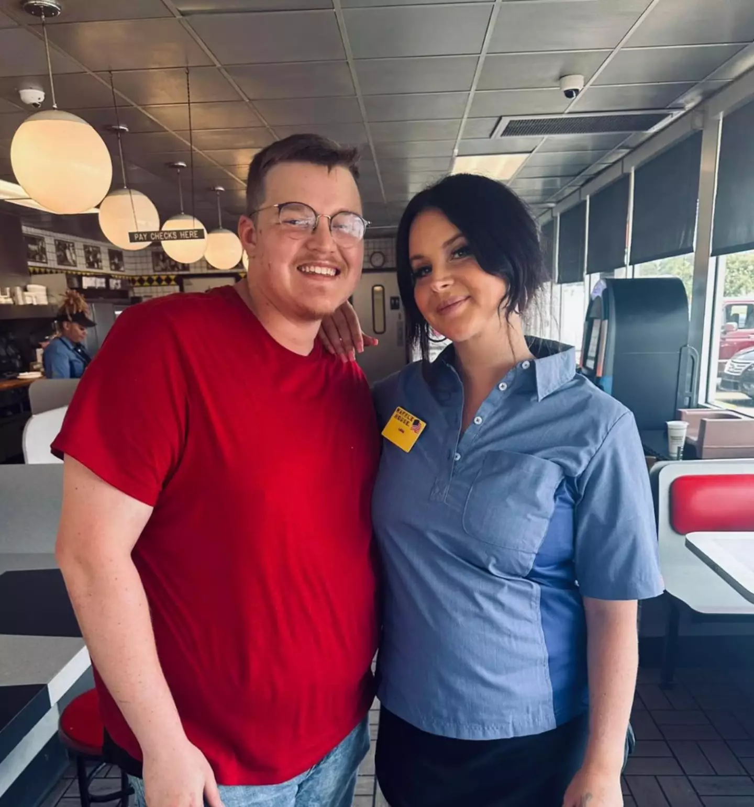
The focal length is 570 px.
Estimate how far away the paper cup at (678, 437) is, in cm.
272.3
